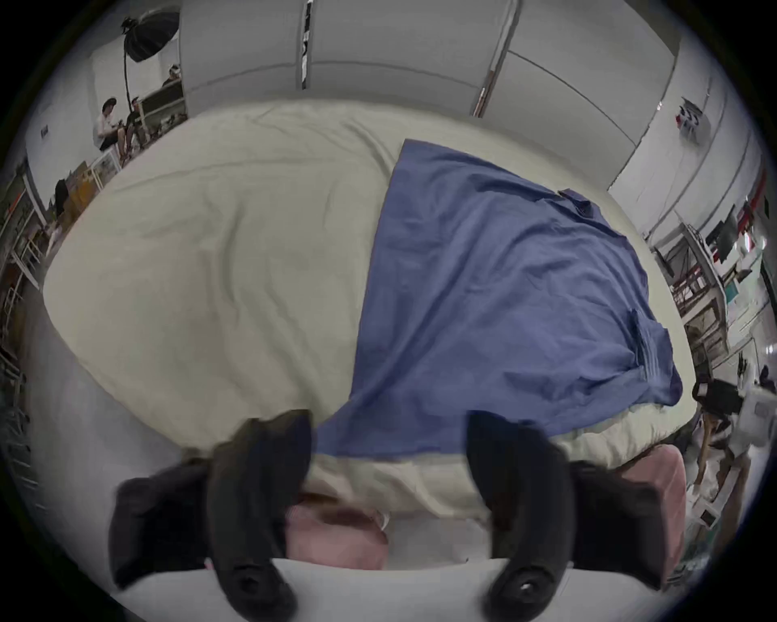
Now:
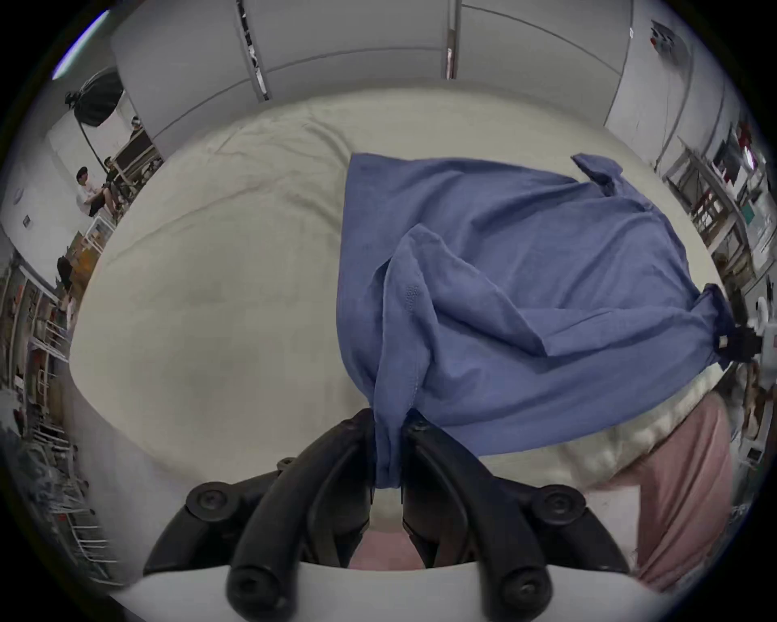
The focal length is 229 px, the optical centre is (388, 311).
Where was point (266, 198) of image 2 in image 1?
[300, 173]
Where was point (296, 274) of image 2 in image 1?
[319, 244]
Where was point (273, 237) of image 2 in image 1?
[301, 208]
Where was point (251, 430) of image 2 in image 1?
[236, 379]
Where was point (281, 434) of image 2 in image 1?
[270, 388]
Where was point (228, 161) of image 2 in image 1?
[265, 131]
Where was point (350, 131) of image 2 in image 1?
[386, 140]
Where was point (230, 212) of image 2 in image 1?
[260, 175]
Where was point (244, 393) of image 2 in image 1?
[239, 341]
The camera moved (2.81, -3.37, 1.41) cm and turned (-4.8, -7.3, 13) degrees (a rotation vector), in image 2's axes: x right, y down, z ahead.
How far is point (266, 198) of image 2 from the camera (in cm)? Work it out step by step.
Match in image 1: (300, 173)
Lens distortion: too large to triangulate
Estimated depth ≈ 24.0 cm
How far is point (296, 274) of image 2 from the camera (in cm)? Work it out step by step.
Match in image 1: (319, 244)
Lens distortion: small
Corrected for the turn = (319, 244) rotated by (4.8, 7.3, -13) degrees = (333, 239)
Parallax in x = 333 - 296 = 37 px
Pixels from centre = 333 - 388 = -55 px
Depth = (focal length × move right - pixels from centre × move ahead) / parallax = (229 × 2.81 - (-55) × 1.41) / 37 = (643.49 - (-77.55)) / 37 = 721.04 / 37 = 19.5 cm
